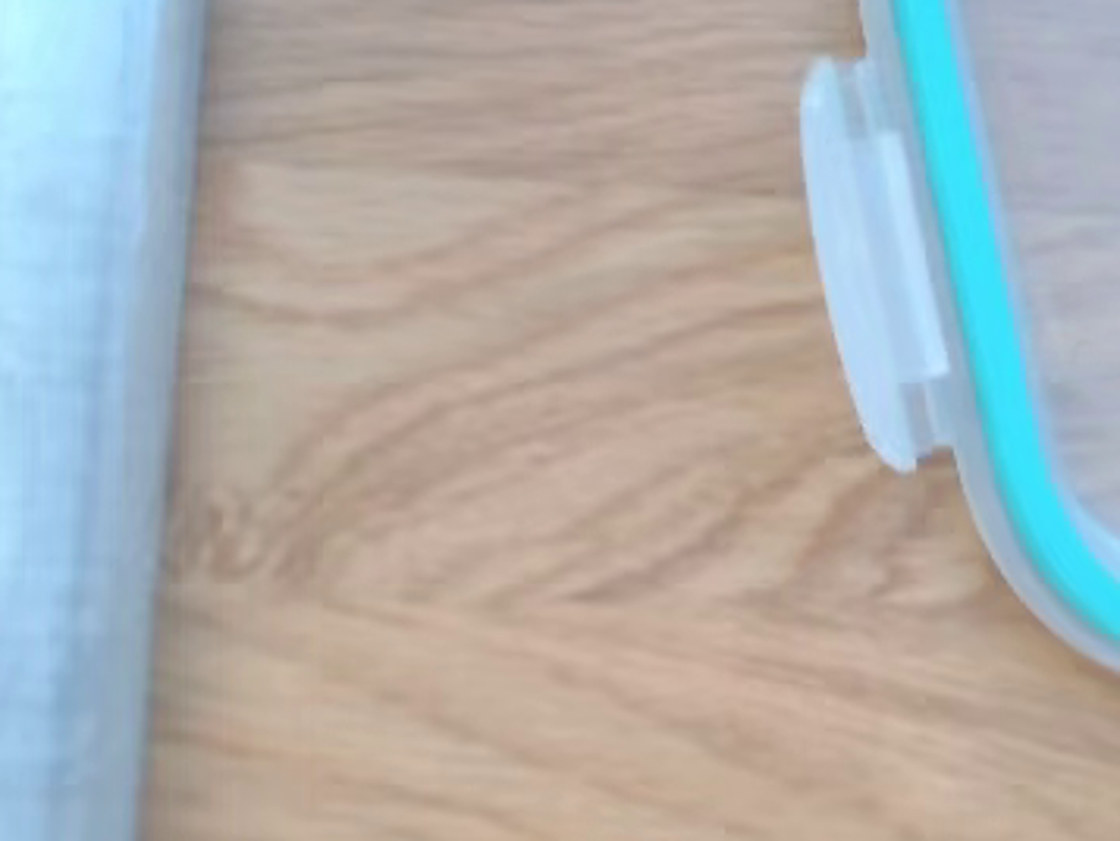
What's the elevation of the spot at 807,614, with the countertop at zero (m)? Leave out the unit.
0.000
